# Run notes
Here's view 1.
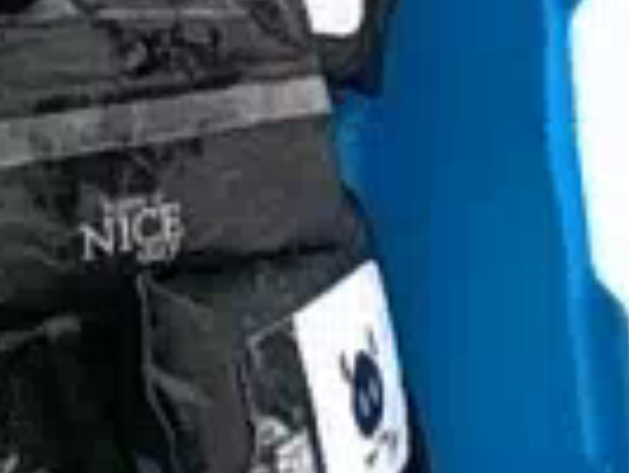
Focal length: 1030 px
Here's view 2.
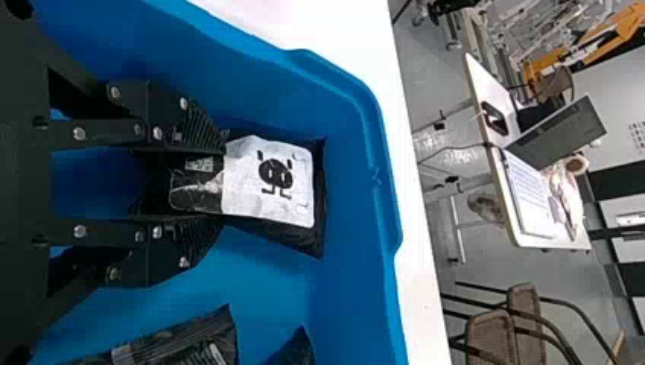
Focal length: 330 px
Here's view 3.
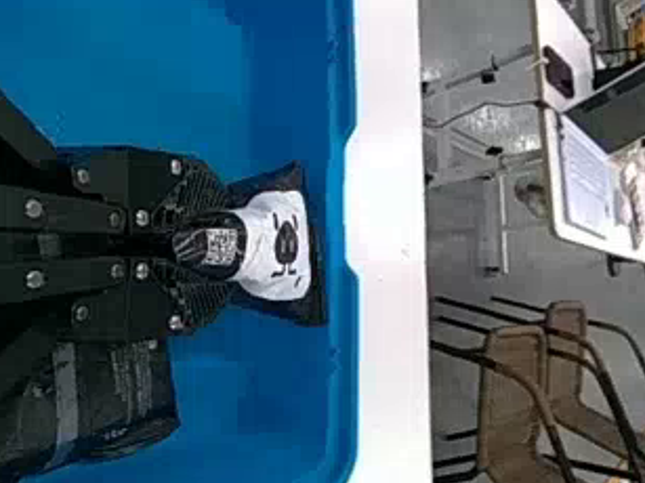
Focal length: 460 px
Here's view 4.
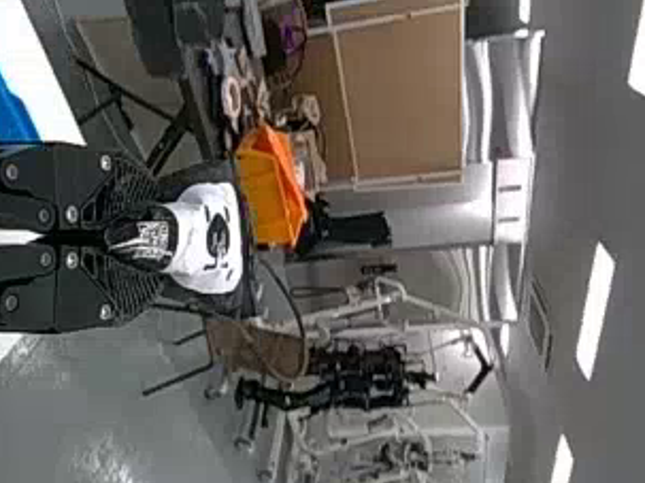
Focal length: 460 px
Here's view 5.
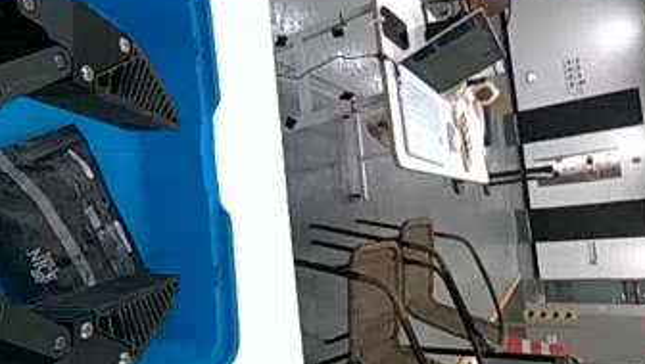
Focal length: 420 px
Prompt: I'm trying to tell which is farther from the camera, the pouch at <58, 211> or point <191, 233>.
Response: Point <191, 233>

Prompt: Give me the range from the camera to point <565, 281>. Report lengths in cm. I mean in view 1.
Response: 27.1 centimeters

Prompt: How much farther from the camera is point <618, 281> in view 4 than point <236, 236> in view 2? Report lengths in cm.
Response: 324.6 centimeters

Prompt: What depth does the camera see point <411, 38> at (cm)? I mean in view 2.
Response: 253.8 centimeters

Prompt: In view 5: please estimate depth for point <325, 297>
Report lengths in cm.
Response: 193.7 centimeters

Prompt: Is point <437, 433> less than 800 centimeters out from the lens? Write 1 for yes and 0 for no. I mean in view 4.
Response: 1

